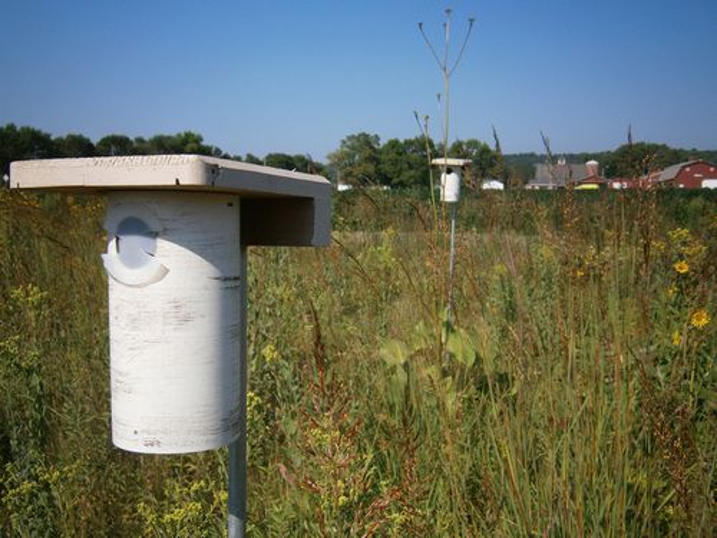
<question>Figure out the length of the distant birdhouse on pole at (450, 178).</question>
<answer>It measures roughly 0.8 feet.</answer>
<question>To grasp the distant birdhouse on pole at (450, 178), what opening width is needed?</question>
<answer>0.3 feet, roughly.</answer>
